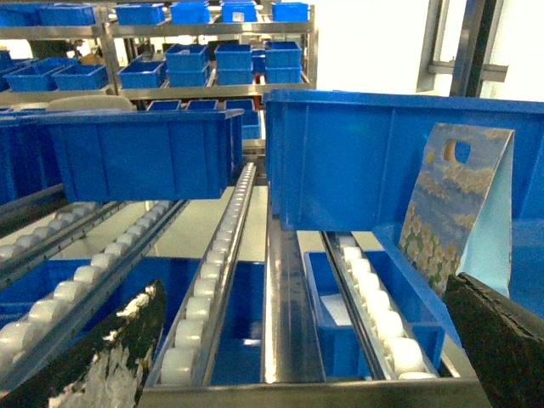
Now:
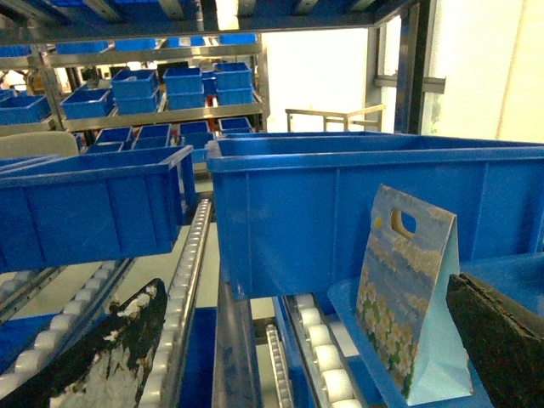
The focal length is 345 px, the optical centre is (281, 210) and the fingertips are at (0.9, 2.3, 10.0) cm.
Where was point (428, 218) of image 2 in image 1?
[484, 139]
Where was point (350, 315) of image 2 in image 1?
[394, 249]
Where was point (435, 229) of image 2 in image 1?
[491, 148]
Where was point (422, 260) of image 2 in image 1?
[473, 180]
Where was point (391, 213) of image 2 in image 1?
[445, 146]
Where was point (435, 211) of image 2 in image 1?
[492, 131]
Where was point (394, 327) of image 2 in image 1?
[438, 250]
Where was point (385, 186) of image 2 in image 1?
[440, 123]
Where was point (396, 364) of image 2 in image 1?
[436, 283]
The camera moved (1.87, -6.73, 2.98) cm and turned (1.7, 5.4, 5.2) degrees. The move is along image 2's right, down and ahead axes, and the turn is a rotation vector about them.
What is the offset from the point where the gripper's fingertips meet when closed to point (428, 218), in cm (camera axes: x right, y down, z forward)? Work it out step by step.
In image 1: (484, 139)
Lens distortion: small
With the camera's turn undone = (484, 139) rotated by (-1.7, -5.4, -5.2) degrees = (435, 137)
Parallax in y = 137 − 218 = -81 px
Pixels from centre = 137 − 210 = -73 px
Depth = (focal length × move down − pixels from centre × move ahead) / parallax = (345 × (-6.73) − (-73) × 2.98) / (-81) = (-2321.85 − (-217.54)) / (-81) = -2104.31 / (-81) = 26.0 cm
Right of the camera = (x − centre x) × depth / focal length = (428 − 281) × 26.0 / 345 = 11.1 cm
Down from the camera = (y − centre y) × depth / focal length = (218 − 210) × 26.0 / 345 = 0.6 cm
From the fingertips = (right, down, depth) − fingertips = (11.1, 0.6, 26.0) − (0.9, 2.3, 10.0) = (10.2, -1.7, 16.0) cm
Would closing now pinch that exact spot? no
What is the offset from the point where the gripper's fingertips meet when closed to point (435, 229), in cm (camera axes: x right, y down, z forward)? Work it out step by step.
In image 1: (491, 148)
Lens distortion: small
With the camera's turn undone = (491, 148) rotated by (-1.7, -5.4, -5.2) degrees = (442, 145)
Parallax in y = 145 − 229 = -84 px
Pixels from centre = 145 − 210 = -65 px
Depth = (focal length × move down − pixels from centre × move ahead) / parallax = (345 × (-6.73) − (-65) × 2.98) / (-84) = (-2321.85 − (-193.7)) / (-84) = -2128.15 / (-84) = 25.3 cm
Right of the camera = (x − centre x) × depth / focal length = (435 − 281) × 25.3 / 345 = 11.3 cm
Down from the camera = (y − centre y) × depth / focal length = (229 − 210) × 25.3 / 345 = 1.4 cm
From the fingertips = (right, down, depth) − fingertips = (11.3, 1.4, 25.3) − (0.9, 2.3, 10.0) = (10.4, -0.9, 15.3) cm
Would closing now pinch that exact spot? no
